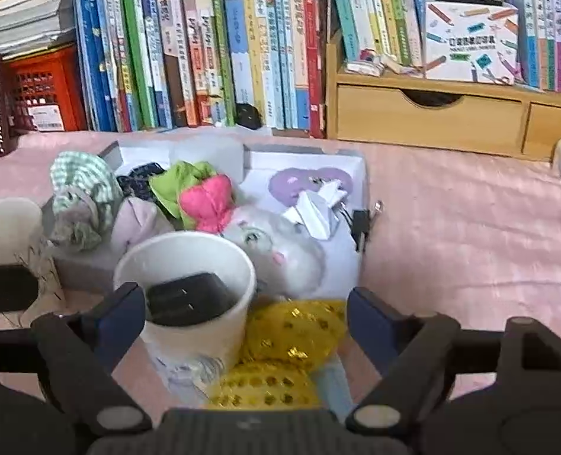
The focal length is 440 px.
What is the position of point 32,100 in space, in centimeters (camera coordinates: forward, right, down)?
(59.4, -38.9, -19.3)

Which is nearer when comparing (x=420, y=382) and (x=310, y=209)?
(x=420, y=382)

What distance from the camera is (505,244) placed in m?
0.366

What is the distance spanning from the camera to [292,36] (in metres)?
0.528

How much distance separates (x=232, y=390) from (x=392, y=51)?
1.560ft

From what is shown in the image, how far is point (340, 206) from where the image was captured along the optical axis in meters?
0.391

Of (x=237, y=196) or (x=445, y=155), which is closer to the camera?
(x=237, y=196)

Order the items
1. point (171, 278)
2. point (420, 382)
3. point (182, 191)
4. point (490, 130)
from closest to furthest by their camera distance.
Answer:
point (420, 382), point (171, 278), point (182, 191), point (490, 130)

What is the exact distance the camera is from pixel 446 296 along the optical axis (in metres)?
0.323

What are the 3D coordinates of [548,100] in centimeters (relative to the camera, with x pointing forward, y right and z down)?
(44.8, 32.9, -14.5)

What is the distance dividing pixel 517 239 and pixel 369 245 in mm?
143

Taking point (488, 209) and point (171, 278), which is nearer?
point (171, 278)

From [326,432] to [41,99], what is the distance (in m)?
0.689

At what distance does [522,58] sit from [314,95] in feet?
0.891

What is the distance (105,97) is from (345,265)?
0.449 meters

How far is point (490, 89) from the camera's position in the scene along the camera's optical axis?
1.526ft

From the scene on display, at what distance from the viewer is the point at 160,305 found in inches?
9.27

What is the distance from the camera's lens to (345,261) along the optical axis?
35.6cm

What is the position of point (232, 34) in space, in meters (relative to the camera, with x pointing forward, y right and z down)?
(0.558, -0.063, -0.262)

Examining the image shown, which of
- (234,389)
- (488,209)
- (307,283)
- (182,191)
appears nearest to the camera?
(234,389)

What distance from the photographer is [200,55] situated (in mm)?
566

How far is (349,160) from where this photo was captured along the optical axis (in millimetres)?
465

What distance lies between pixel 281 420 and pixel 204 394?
0.218 meters
